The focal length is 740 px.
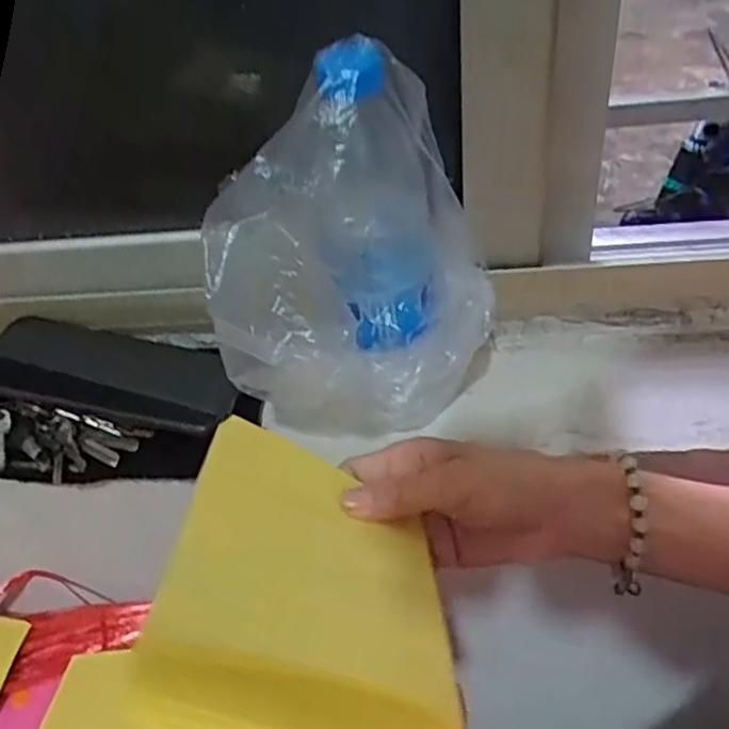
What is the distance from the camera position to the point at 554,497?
37.0 centimetres

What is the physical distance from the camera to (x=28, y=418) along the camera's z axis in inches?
18.07

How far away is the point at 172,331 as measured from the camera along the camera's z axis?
521mm

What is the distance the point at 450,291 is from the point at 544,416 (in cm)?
10.8

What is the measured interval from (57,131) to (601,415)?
0.406 metres

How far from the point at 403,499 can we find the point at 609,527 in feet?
0.351

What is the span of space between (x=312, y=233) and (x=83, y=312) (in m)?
0.228

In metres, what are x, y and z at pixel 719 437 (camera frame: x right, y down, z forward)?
(0.211, 0.043, 0.440)

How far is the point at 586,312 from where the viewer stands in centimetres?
49.3

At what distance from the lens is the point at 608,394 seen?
0.464 m

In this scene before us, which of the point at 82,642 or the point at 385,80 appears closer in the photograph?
the point at 385,80

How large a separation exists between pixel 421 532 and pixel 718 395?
22.7cm

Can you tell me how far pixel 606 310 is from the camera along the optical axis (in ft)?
1.609

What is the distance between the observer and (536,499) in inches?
14.50

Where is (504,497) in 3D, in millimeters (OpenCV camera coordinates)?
(69, 66, 367)

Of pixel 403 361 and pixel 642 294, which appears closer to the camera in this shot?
pixel 403 361

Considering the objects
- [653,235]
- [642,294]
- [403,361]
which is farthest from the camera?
[653,235]

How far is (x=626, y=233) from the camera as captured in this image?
0.629 meters

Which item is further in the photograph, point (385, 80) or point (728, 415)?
point (728, 415)

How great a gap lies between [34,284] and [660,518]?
0.419m

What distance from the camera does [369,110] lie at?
359mm

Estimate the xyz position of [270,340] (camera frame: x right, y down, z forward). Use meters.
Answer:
(-0.045, -0.011, 0.351)

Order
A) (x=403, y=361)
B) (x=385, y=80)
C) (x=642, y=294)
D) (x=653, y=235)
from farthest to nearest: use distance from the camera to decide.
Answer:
(x=653, y=235) → (x=642, y=294) → (x=403, y=361) → (x=385, y=80)
